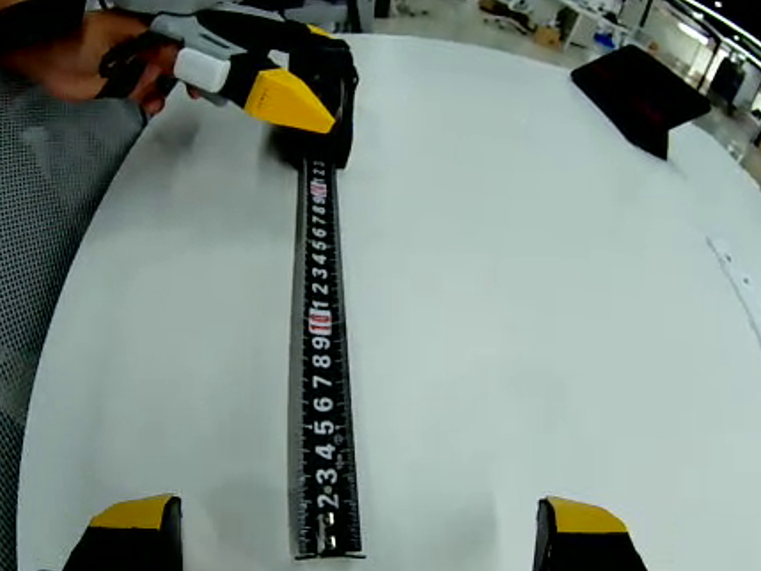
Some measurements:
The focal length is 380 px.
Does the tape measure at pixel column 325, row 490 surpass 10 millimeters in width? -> Yes
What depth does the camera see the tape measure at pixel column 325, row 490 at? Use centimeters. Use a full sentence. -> The z-distance from the camera to the tape measure at pixel column 325, row 490 is 12.9 centimeters.
